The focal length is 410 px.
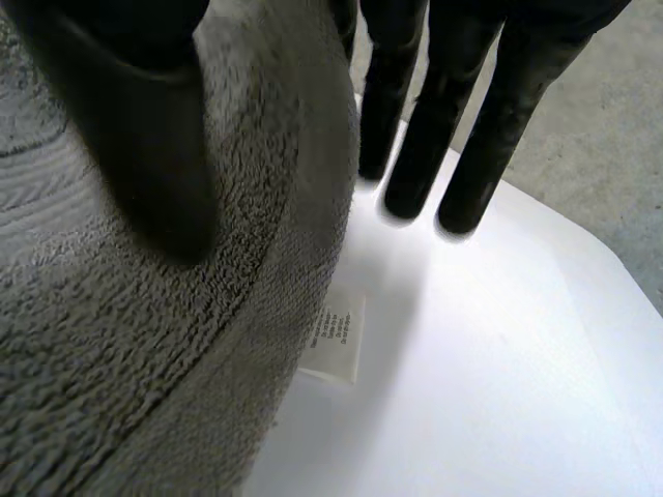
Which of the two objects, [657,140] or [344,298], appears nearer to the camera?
[344,298]

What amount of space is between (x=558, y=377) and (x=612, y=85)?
41.8cm

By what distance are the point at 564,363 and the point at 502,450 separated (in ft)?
0.31

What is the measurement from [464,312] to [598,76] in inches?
16.46

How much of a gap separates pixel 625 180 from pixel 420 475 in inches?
20.93

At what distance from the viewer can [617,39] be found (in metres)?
0.44

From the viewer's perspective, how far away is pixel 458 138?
53.5 centimetres

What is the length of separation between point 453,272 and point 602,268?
274 mm

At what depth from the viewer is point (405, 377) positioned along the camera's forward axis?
0.15m

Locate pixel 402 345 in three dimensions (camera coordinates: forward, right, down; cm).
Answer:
(16.3, 3.0, 4.0)

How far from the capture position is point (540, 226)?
42.4cm

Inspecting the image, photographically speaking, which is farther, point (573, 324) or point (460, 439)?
point (573, 324)

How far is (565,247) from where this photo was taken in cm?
40.2

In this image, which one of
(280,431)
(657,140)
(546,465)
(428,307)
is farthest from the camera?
(657,140)

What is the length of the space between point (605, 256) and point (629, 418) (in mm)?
323

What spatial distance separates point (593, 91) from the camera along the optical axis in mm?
470

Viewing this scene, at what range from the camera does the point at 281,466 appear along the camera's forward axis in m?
0.10

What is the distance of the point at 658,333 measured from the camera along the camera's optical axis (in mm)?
334

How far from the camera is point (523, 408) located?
168 mm

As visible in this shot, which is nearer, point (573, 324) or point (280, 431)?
point (280, 431)

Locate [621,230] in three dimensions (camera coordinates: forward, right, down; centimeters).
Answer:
(52.6, 38.1, -1.9)

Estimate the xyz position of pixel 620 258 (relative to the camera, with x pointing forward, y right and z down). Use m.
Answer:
(0.538, 0.389, 0.018)

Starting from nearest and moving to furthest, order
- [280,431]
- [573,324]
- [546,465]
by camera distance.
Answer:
[280,431] < [546,465] < [573,324]
